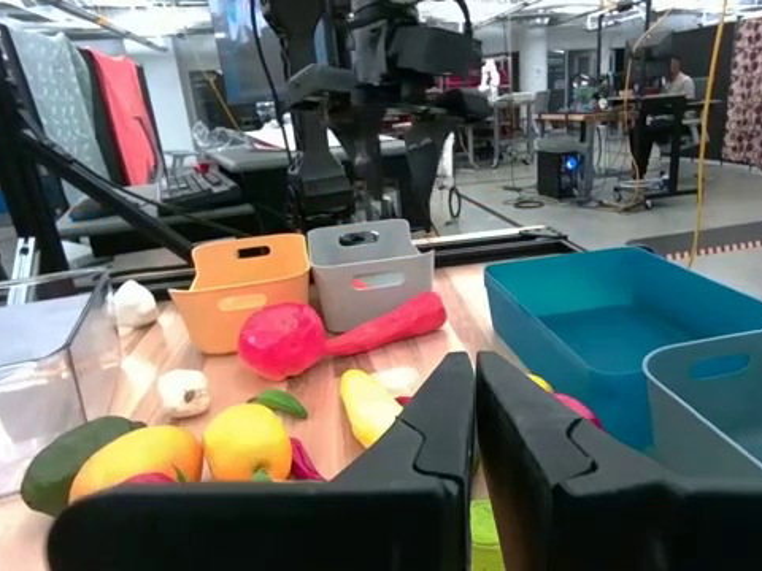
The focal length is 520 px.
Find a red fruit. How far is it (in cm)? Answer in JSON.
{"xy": [281, 340], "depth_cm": 46.9}
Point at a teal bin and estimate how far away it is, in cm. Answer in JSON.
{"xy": [761, 411], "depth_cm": 35.8}
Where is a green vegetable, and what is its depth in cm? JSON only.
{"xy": [56, 465], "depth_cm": 31.4}
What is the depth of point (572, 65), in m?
5.022
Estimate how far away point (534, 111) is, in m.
5.367
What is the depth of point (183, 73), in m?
4.134
